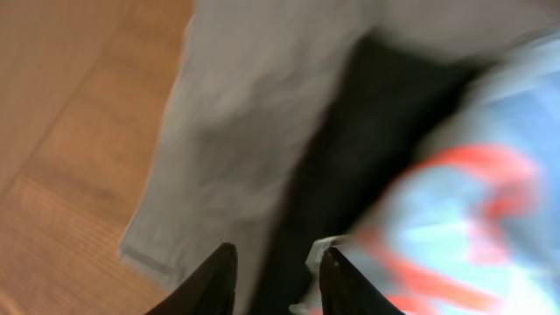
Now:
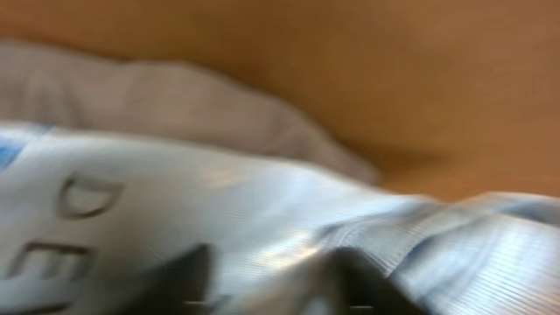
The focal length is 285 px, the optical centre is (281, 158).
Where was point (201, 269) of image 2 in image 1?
on the gripper
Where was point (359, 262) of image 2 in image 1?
on the gripper
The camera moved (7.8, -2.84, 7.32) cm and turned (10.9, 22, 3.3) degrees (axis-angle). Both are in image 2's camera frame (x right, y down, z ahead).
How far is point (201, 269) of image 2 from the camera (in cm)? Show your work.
Match in image 1: it moves with the camera, so can't triangulate
Depth by eye ≈ 7.8 cm
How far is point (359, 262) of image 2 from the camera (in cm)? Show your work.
Match in image 1: it moves with the camera, so can't triangulate
Depth by eye ≈ 8.0 cm
